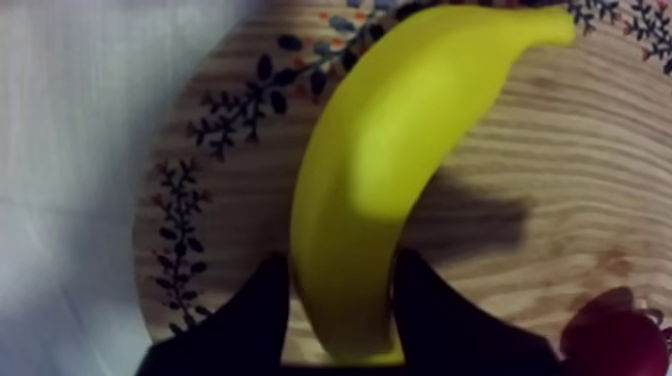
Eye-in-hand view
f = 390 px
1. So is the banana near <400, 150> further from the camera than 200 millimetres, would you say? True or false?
False
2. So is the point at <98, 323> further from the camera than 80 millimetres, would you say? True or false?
True
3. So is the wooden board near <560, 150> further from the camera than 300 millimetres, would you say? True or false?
False
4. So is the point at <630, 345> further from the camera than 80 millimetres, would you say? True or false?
True
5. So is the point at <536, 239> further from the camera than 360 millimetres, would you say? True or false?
False
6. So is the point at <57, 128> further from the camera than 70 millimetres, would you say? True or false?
True
